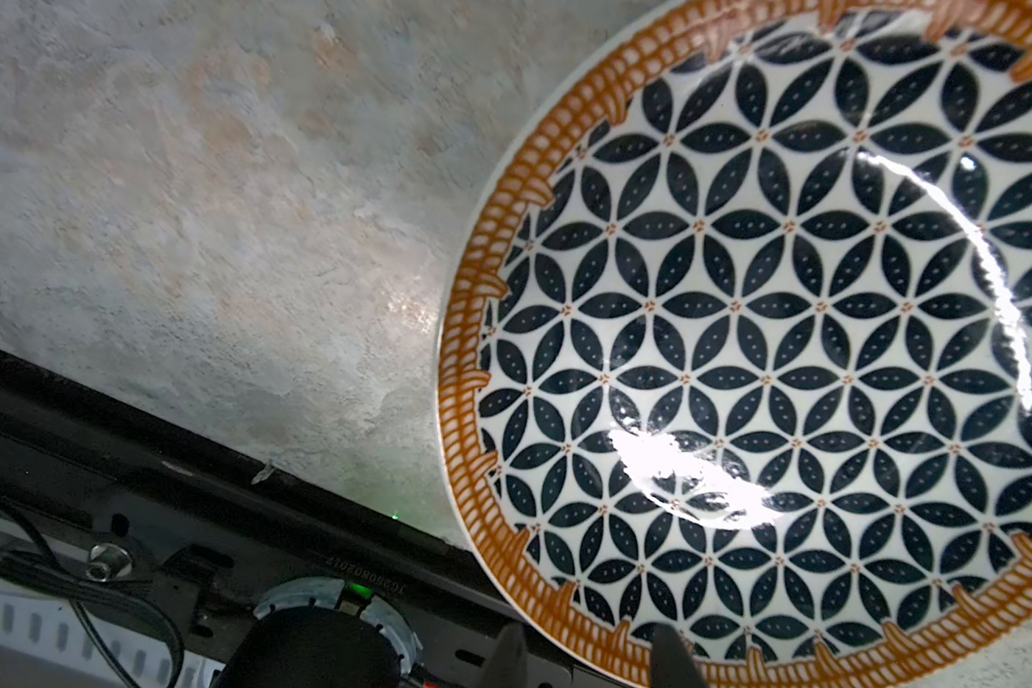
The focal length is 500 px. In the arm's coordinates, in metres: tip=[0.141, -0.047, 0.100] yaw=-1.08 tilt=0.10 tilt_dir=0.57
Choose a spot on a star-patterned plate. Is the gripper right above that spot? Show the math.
Star-patterned plate: pixel (833, 328)
Spot straight below the gripper: (581, 440)
Offset right in the image ≈ 0.079 m
Offset up in the image ≈ 0.036 m
Image right, in the arm's axes = (cos(yaw), sin(yaw)) = (cos(-1.08), sin(-1.08)) = (0.471, -0.882)
Image up, in the arm's axes = (-sin(yaw), cos(yaw)) = (0.882, 0.471)
Move = offset right × image right + offset up × image up = 0.079 × (0.471, -0.882) + 0.036 × (0.882, 0.471) = (0.069, -0.053) m
Target = tip + move = (0.141, -0.047) + (0.069, -0.053) = (0.210, -0.100) m
Distance to move = √(0.069² + (-0.053)²) = 0.087 m
Lined up (within 0.02 m)? 0.087 ≥ 0.02, so no
